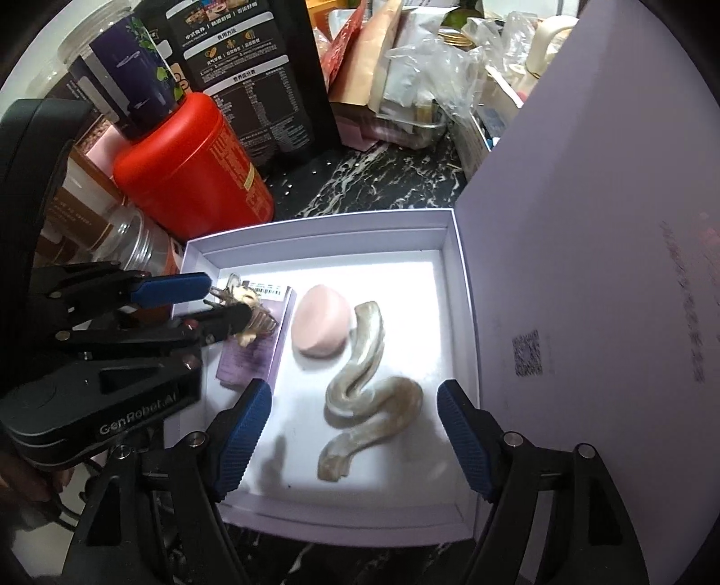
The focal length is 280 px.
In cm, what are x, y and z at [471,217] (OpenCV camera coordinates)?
(7.2, -5.5, 15.4)

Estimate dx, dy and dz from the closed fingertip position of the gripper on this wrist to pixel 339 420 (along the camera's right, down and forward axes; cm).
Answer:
(-1.3, 5.0, 6.9)

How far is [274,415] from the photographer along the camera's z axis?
0.677 feet

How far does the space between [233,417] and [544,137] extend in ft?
0.54

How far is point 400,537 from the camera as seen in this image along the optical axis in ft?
0.42

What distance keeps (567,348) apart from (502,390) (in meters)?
0.05

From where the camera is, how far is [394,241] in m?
0.22

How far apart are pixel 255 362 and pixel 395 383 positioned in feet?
0.36

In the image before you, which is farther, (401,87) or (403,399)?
(401,87)

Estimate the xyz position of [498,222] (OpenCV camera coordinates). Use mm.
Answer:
(74, -44, 126)

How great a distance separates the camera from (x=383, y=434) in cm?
16.1

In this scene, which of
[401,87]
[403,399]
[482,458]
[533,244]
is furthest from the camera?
[401,87]

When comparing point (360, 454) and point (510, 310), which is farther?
point (360, 454)

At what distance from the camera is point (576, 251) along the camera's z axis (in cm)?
7.4

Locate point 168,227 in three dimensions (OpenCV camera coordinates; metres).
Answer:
(-0.157, -0.067, 0.188)

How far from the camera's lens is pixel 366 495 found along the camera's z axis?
7.01 inches

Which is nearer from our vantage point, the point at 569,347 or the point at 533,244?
the point at 569,347

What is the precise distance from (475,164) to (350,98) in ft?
0.45

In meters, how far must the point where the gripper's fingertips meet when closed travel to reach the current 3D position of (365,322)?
0.06

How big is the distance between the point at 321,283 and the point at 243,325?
9.4cm

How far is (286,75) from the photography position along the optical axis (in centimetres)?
18.0

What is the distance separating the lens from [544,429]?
0.08 metres

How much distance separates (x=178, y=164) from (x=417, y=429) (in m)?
0.26

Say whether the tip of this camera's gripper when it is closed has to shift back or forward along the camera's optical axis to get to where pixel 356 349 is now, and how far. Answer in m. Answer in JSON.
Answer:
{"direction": "forward", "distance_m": 0.048}

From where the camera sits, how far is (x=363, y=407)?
0.545 ft

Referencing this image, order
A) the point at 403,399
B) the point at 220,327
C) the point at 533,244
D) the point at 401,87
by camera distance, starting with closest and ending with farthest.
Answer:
the point at 533,244, the point at 220,327, the point at 403,399, the point at 401,87

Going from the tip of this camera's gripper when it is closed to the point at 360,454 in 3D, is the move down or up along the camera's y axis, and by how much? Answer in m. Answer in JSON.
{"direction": "down", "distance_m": 0.074}
